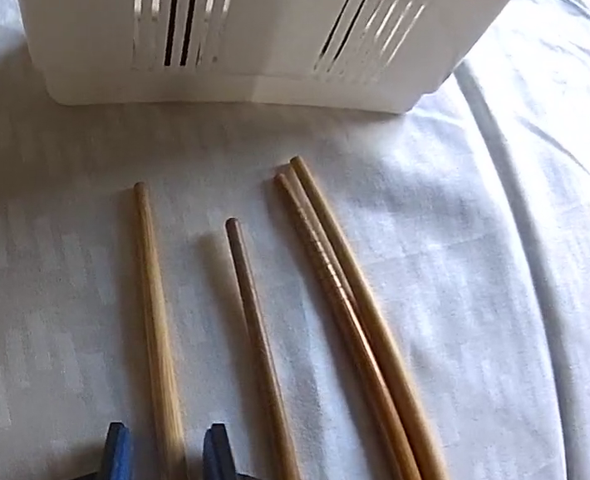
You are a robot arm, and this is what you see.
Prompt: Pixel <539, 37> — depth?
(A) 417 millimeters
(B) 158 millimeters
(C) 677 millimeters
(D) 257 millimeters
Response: D

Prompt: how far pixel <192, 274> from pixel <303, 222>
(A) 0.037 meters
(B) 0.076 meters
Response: A

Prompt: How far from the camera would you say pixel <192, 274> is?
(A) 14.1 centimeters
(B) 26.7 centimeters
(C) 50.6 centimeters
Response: A

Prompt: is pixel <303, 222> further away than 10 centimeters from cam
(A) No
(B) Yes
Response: B

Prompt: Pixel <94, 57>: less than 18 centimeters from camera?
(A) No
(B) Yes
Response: B

